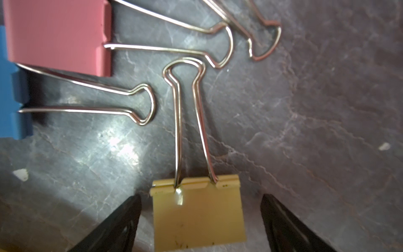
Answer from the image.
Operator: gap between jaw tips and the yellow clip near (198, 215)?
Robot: Distance is 1.7 cm.
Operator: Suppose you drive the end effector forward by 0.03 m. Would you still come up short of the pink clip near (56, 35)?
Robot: No.
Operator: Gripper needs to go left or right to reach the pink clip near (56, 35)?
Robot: Left for the pink clip near (56, 35).
